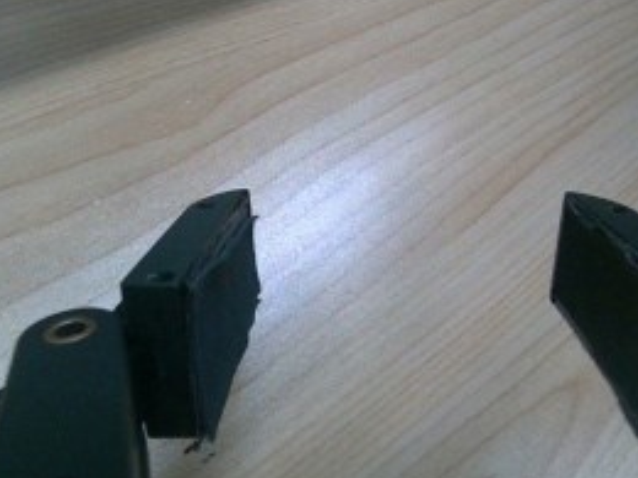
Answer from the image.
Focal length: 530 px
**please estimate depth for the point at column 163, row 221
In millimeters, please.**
139 mm.

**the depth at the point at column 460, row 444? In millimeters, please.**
130 mm.

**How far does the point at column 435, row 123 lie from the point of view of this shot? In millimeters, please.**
174 mm.

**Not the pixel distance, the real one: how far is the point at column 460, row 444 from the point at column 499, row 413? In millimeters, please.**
15 mm.

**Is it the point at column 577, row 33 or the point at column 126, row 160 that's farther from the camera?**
The point at column 577, row 33.

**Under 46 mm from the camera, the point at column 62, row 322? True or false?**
False.

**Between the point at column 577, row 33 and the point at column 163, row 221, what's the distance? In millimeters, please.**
187 mm.

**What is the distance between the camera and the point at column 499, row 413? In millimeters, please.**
135 mm.

